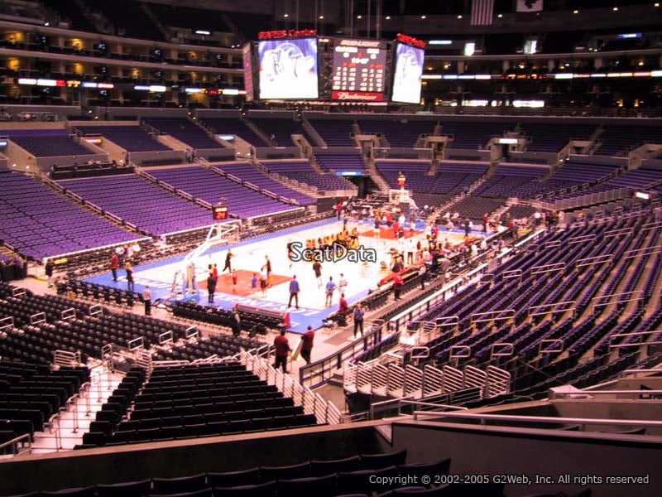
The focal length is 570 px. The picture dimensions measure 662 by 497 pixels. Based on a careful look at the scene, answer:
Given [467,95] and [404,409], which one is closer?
[404,409]

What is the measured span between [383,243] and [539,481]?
3015 centimetres

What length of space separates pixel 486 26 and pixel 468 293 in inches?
1726

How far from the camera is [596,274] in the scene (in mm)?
19641

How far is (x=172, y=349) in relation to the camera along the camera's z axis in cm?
1628

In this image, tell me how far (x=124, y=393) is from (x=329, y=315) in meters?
11.3

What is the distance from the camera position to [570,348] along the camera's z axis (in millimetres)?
11891

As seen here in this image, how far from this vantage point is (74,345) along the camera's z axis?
1603 cm

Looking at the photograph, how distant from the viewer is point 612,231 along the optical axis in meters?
25.5

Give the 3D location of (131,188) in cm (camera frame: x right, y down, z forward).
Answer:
(-1348, -405, 3841)

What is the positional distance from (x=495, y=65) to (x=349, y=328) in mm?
46279

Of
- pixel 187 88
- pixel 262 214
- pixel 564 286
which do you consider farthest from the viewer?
pixel 187 88

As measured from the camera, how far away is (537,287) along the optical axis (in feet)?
60.8

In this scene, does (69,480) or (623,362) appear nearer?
(69,480)

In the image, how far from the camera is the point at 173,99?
2136 inches

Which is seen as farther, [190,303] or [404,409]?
[190,303]

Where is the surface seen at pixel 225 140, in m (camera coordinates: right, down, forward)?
(-9.55, -9.78, 51.53)

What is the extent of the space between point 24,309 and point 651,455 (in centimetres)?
1946

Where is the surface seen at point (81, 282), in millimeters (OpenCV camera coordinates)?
(-10327, 1387, 23562)

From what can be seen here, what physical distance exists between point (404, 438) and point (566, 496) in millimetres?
1998

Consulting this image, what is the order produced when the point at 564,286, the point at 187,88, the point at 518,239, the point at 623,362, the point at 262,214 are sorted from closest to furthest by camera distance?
the point at 623,362, the point at 564,286, the point at 518,239, the point at 262,214, the point at 187,88

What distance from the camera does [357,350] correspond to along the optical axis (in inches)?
666

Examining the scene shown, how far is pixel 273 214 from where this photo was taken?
4072cm
